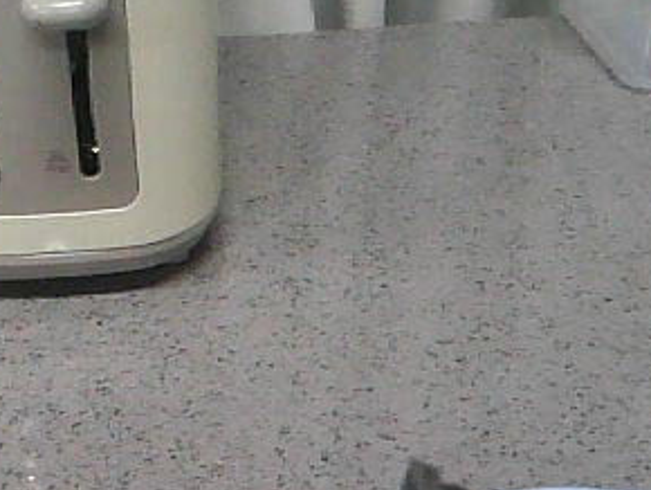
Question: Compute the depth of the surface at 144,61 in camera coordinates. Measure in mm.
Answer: roughly 387 millimeters

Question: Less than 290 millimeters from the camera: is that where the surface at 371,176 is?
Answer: no

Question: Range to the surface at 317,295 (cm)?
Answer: roughly 45.0 centimeters

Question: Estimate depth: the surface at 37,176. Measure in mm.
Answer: roughly 403 millimeters

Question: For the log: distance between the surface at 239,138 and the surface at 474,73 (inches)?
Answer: roughly 5.7 inches

